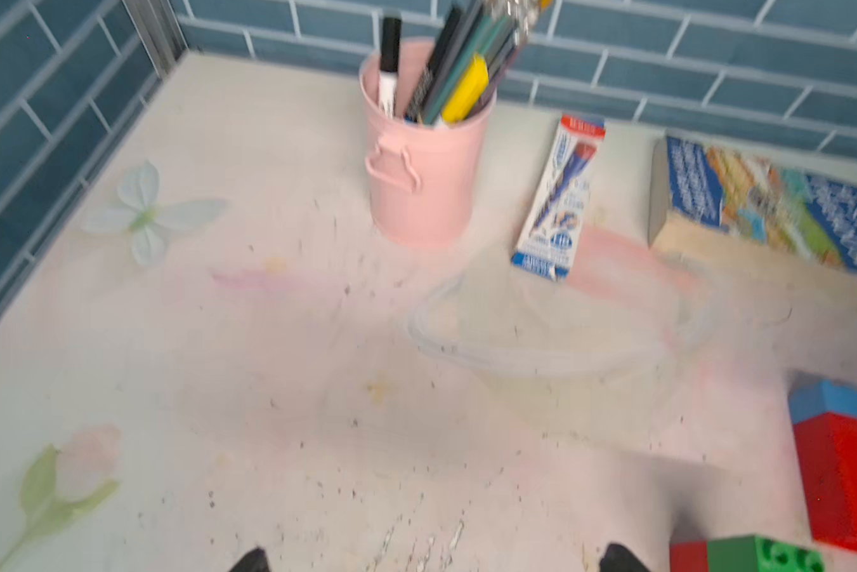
Would it be wrong to say the gripper is to the right of the light blue brick @ (x=823, y=397) in the wrist camera image? Yes
When pixel columns are numbered from the left, which object has the smaller column index, the pink cup or the light blue brick @ (x=823, y=397)? The pink cup
Sorting by position in the frame with the highest in the image listed first, which of the pink cup or the light blue brick @ (x=823, y=397) comes first? The pink cup
